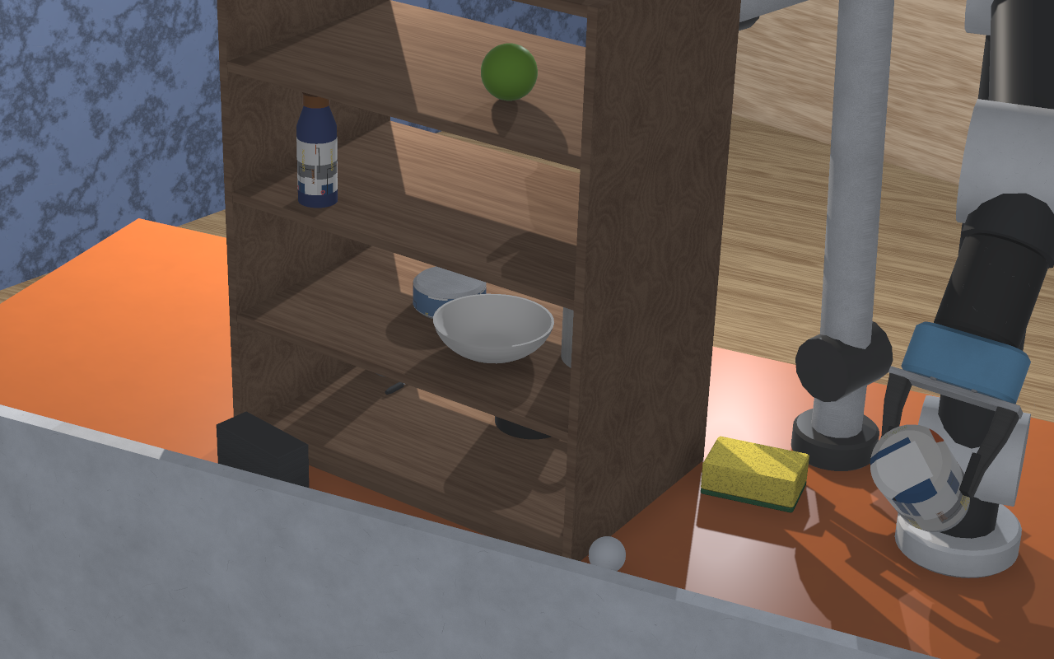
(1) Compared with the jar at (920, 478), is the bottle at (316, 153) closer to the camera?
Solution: no
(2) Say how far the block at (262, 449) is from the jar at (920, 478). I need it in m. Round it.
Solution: 0.9 metres
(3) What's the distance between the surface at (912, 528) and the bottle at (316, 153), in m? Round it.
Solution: 0.8 metres
